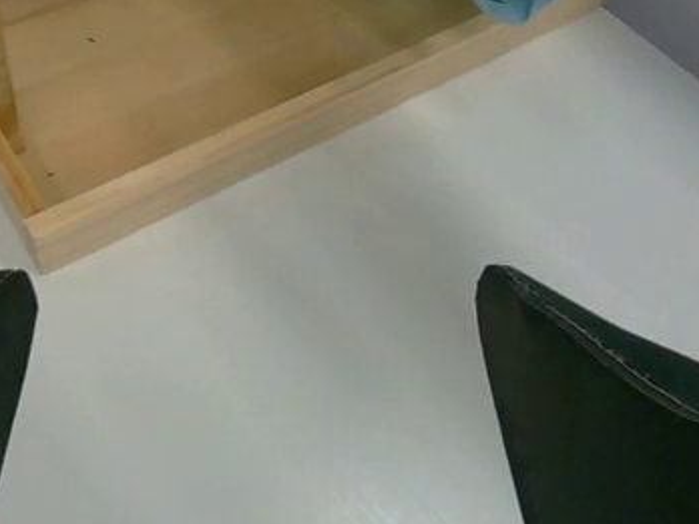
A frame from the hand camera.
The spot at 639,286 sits 60.7 cm from the camera.
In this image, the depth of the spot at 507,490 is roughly 50.7 cm.
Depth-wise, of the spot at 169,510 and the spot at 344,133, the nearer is the spot at 169,510.
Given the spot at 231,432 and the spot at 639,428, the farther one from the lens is the spot at 231,432.
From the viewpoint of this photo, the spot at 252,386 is 50.1 cm away.
